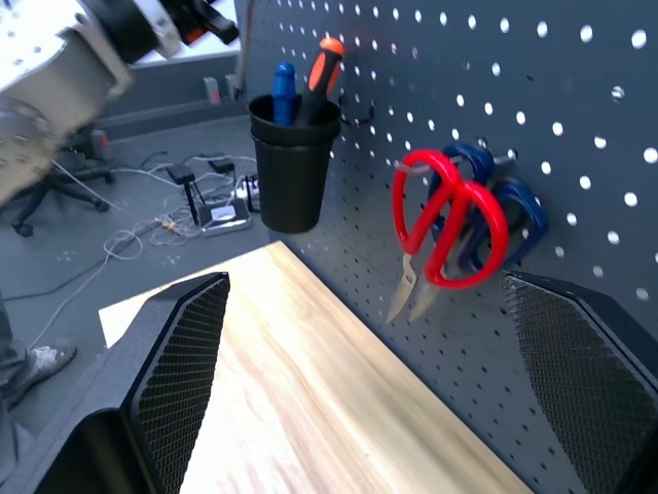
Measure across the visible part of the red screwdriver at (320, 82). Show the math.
True size ≈ 2.2 cm
Opposite edges: (309, 79), (333, 87)
Size in pixels = √((333 - 309)² + (87 - 79)²) = 25 px
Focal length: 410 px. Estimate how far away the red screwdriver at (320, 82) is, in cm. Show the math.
Distance from the camera = focal length · true size / size in pixels = 410 · 2.2 / 25 = 36.1 cm
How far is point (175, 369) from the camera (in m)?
0.07
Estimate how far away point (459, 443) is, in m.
0.38
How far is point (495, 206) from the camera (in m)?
0.20
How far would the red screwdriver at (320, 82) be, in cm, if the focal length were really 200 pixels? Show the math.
Distance from the camera = focal length · true size / size in pixels = 200 · 2.2 / 25 = 17.6 cm
